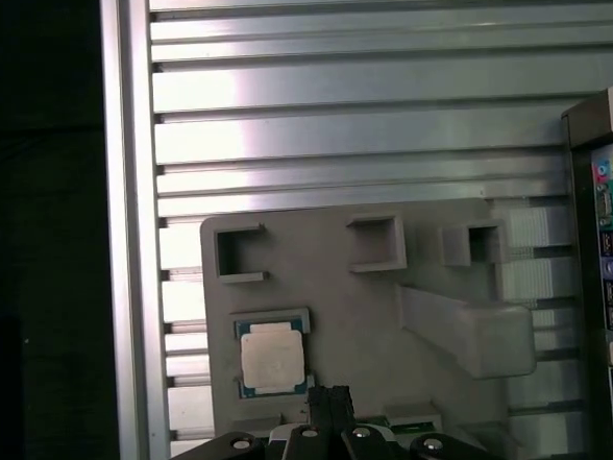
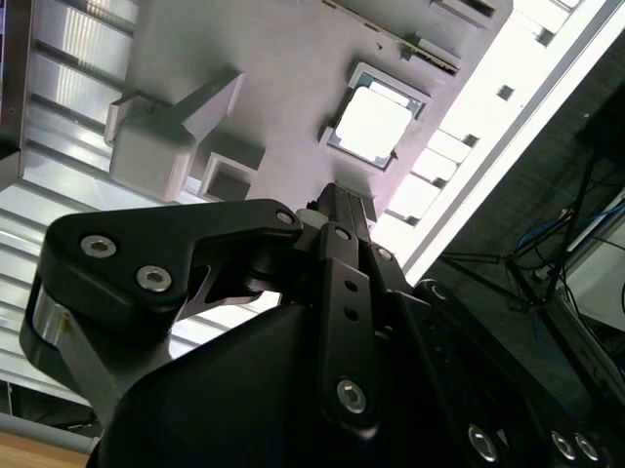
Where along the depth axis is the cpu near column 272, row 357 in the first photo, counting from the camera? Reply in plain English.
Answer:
The depth is 285mm.
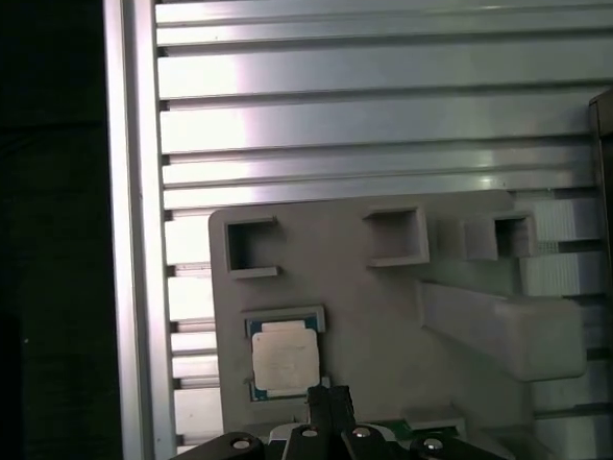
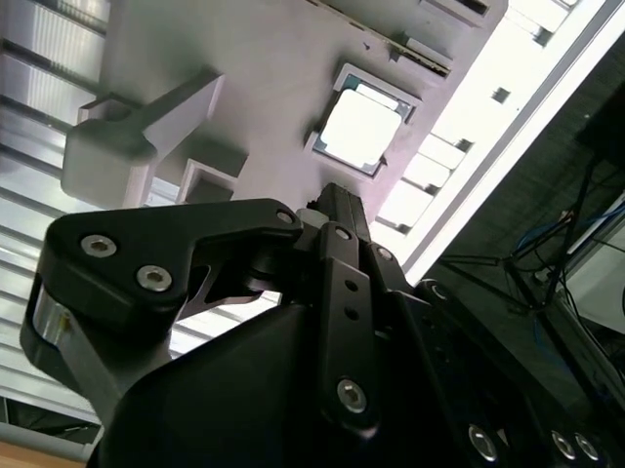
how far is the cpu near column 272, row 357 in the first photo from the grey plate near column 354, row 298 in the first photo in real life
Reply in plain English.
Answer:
They're about 73mm apart.
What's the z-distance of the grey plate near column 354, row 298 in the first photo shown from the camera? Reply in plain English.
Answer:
The camera is 305mm from the grey plate near column 354, row 298 in the first photo shown.
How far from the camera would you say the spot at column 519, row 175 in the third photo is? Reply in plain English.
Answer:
Somewhere near 304mm.
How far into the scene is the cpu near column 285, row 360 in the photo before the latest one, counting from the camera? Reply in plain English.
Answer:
Roughly 269mm.
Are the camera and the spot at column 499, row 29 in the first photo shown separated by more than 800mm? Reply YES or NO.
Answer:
NO
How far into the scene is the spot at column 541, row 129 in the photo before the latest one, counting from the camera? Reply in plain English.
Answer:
307mm.
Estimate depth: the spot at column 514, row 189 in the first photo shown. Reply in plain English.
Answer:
321mm.
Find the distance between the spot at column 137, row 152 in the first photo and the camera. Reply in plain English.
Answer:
That's 313mm.
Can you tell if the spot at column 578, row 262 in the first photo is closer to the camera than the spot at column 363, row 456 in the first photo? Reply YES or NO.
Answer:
NO
